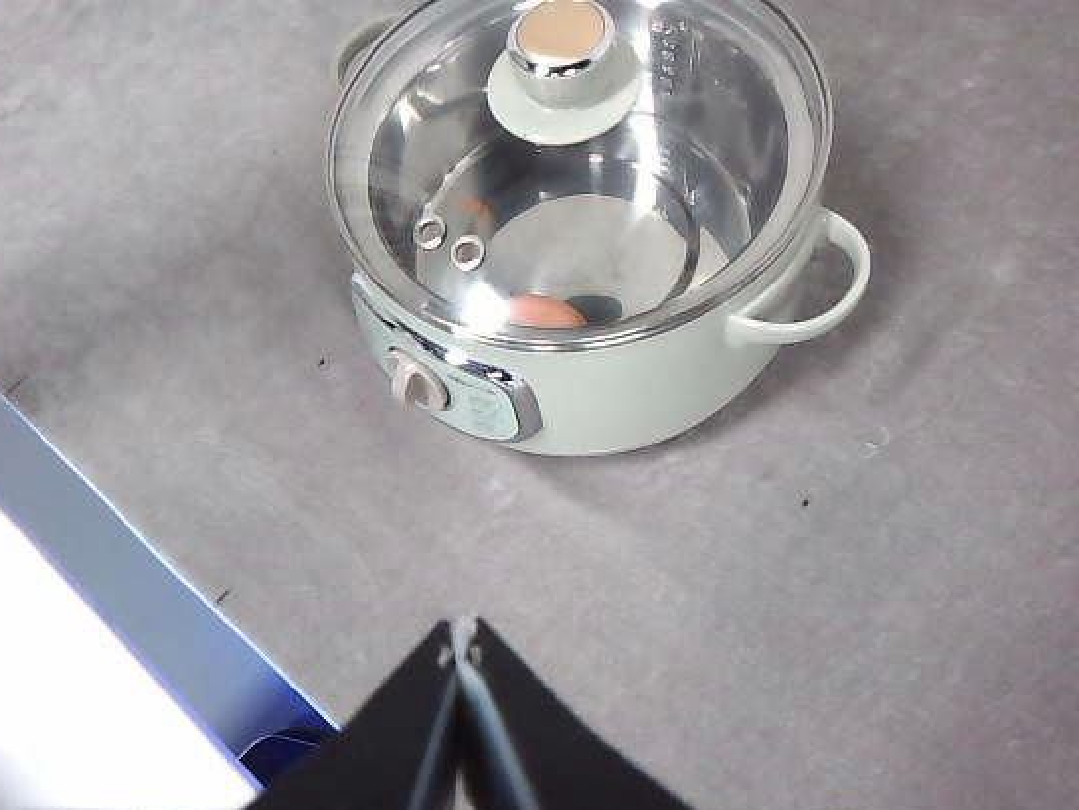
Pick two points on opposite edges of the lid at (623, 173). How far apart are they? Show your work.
Real span ≈ 23.5 cm
Edges: (331, 173), (823, 173)
Apparent span = 823 - 331 = 492 px
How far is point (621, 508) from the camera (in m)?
0.50
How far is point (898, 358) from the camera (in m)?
0.50
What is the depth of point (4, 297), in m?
0.63
